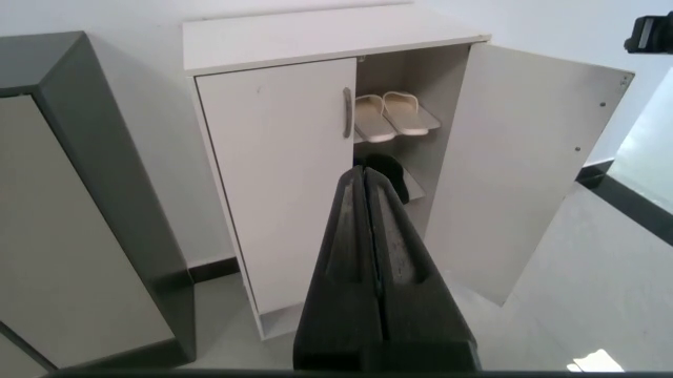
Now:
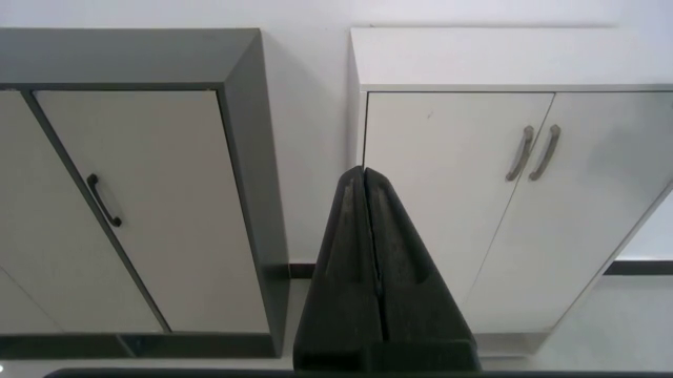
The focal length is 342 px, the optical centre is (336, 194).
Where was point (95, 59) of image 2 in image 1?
out of view
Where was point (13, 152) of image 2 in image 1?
out of view
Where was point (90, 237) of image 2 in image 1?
out of view
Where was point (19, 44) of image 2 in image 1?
out of view
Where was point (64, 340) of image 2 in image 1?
out of view
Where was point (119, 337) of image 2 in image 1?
out of view
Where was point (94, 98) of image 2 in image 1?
out of view
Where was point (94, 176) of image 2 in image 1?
out of view
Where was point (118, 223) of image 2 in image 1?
out of view
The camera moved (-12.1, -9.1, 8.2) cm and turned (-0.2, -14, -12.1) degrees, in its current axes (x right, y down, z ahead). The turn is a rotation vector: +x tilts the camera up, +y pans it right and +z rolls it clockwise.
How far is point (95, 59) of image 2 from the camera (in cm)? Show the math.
Match in image 1: out of view, so can't triangulate
Estimated depth ≈ 50.0 cm
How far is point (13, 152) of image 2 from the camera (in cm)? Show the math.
Match in image 1: out of view, so can't triangulate
Estimated depth ≈ 47.4 cm
